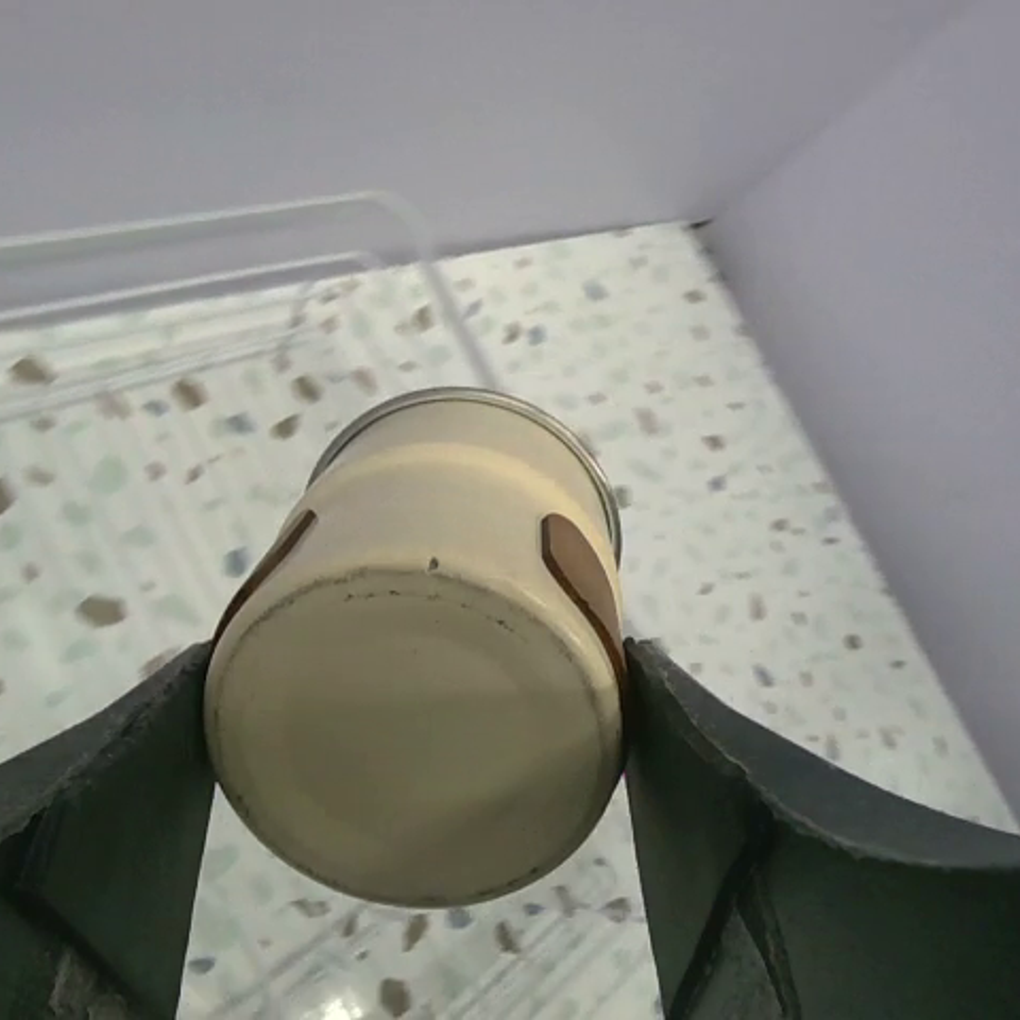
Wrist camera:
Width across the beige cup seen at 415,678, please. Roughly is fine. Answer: That'd be about 2 inches.
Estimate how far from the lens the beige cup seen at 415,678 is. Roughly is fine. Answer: Close to 5 inches.
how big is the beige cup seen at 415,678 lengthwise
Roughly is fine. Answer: It's about 4 inches long.
